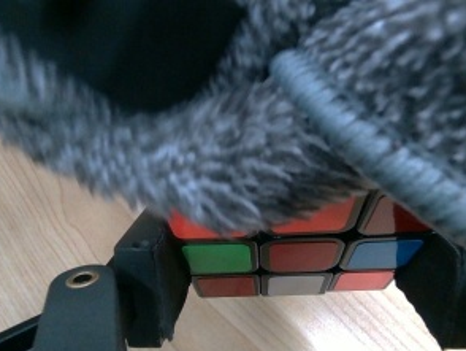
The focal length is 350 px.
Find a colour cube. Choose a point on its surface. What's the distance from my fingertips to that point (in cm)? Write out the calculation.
Where the fingertips would meet: pixel (289, 210), depth: about 11.2 cm
Colour cube: pixel (300, 259), depth: about 8.7 cm
Ahead = object depth - fingertip depth = 8.7 - 11.2 = -2.5 cm
Right of the fingertips: about 0.1 cm
Down from the fingertips: about 1.1 cm
Straight-line distance = sqrt(ahead^2 + right^2 + down^2) = sqrt((-2.5)^2 + 0.1^2 + 1.1^2) = 2.7 cm
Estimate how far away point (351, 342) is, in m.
0.142
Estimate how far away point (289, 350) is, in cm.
13.7
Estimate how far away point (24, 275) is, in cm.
13.9
